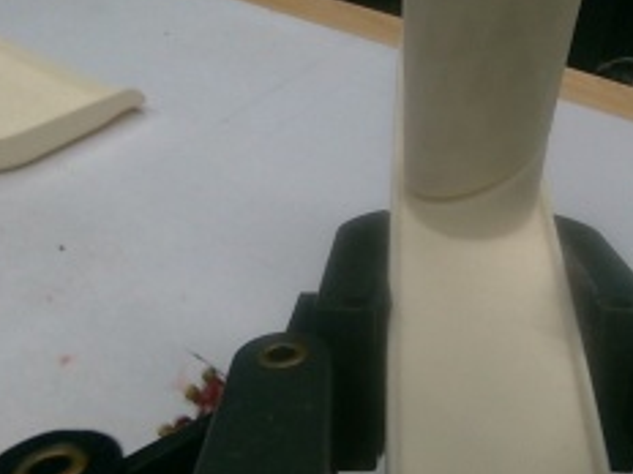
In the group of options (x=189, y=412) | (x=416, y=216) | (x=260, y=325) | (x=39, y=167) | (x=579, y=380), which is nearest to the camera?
(x=579, y=380)

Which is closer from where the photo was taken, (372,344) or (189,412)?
(372,344)

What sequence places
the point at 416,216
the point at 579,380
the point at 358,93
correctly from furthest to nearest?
1. the point at 358,93
2. the point at 416,216
3. the point at 579,380

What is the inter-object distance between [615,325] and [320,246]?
0.670 ft

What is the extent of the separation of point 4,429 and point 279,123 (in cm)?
20.9

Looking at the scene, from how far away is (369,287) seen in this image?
8.5cm

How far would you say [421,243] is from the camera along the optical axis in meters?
0.096

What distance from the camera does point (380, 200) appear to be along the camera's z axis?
29.9cm

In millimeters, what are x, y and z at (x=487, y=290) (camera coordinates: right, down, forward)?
(26, 8, 88)

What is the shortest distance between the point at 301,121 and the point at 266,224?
9.5cm

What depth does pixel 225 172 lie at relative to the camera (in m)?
0.316

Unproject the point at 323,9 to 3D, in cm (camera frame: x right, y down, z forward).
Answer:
(0.8, -19.6, 51.6)

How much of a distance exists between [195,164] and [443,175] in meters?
0.243

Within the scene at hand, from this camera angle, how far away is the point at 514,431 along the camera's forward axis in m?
0.073

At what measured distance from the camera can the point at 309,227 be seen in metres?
0.284

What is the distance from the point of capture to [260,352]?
7.6 centimetres

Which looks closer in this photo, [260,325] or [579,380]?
[579,380]

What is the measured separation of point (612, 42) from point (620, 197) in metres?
1.472

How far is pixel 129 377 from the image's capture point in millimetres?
223

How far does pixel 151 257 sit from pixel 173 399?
0.246ft

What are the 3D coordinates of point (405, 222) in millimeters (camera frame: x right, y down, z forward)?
(15, -3, 99)

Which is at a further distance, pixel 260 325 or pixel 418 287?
pixel 260 325

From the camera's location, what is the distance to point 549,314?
8.3 centimetres
